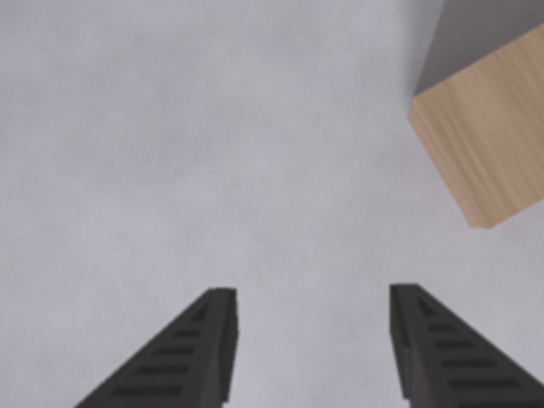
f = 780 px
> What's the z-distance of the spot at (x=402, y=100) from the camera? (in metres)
0.272 m
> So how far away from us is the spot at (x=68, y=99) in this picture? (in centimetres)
28.7 cm
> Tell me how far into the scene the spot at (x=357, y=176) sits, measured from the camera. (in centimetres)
27.3 cm
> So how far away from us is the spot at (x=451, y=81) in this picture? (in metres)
0.226 m
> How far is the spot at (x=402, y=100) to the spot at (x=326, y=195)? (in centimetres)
4.3 cm
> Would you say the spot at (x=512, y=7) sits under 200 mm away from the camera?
no
